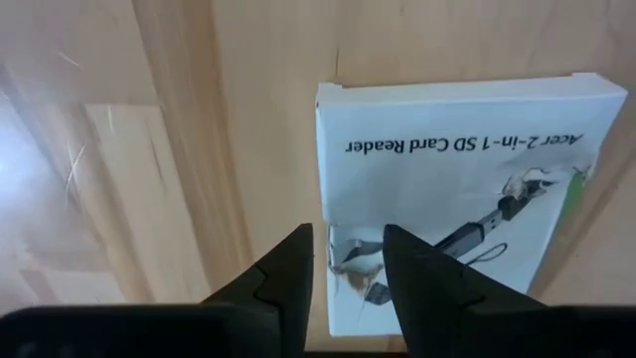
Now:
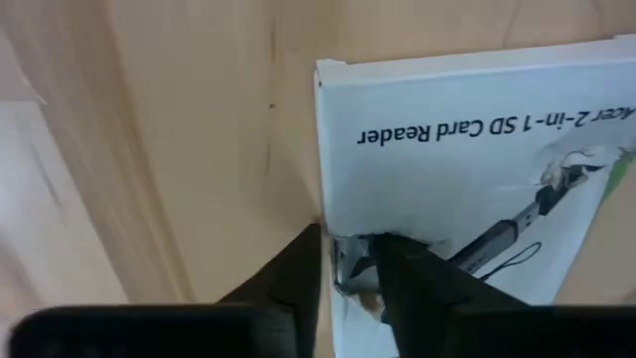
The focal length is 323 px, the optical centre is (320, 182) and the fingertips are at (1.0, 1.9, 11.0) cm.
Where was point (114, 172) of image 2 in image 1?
[206, 160]
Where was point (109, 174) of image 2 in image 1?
[202, 162]
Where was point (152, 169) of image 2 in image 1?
[234, 157]
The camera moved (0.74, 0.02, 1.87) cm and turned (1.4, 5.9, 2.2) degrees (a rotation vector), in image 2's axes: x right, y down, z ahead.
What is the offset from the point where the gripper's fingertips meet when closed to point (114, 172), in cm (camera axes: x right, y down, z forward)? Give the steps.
In image 1: (206, 160)
Lens distortion: small
Corrected for the turn = (206, 160) rotated by (-1.4, -5.9, -2.2) degrees = (167, 172)
Disparity in x = 167 − 114 = 53 px
Pixels from centre = 167 − 320 = -153 px
Depth = (focal length × move right − pixels from centre × move ahead) ÷ disparity = (323 × 0.74 − (-153) × 1.87) ÷ 53 = (239.02 − (-286.11)) ÷ 53 = 525.13 ÷ 53 = 9.9 cm
Right of the camera = (x − centre x) × depth ÷ focal length = (114 − 320) × 9.9 ÷ 323 = -6.3 cm
Down from the camera = (y − centre y) × depth ÷ focal length = (172 − 182) × 9.9 ÷ 323 = -0.3 cm
Offset = (right, down, depth) − fingertips = (-6.3, -0.3, 9.9) − (1.0, 1.9, 11.0) = (-7.3, -2.2, -1.1) cm
Between the fingers? no
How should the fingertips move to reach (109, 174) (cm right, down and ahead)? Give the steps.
In image 1: (202, 162)
Lens distortion: small
Corrected for the turn = (202, 162) rotated by (-1.4, -5.9, -2.2) degrees = (162, 175)
Disparity in x = 162 − 109 = 53 px
Pixels from centre = 162 − 320 = -158 px
Depth = (focal length × move right − pixels from centre × move ahead) ÷ disparity = (323 × 0.74 − (-158) × 1.87) ÷ 53 = (239.02 − (-295.46)) ÷ 53 = 534.48 ÷ 53 = 10.1 cm
Right of the camera = (x − centre x) × depth ÷ focal length = (109 − 320) × 10.1 ÷ 323 = -6.6 cm
Down from the camera = (y − centre y) × depth ÷ focal length = (174 − 182) × 10.1 ÷ 323 = -0.3 cm
Offset = (right, down, depth) − fingertips = (-6.6, -0.3, 10.1) − (1.0, 1.9, 11.0) = (-7.6, -2.2, -0.9) cm
Between the fingers? no
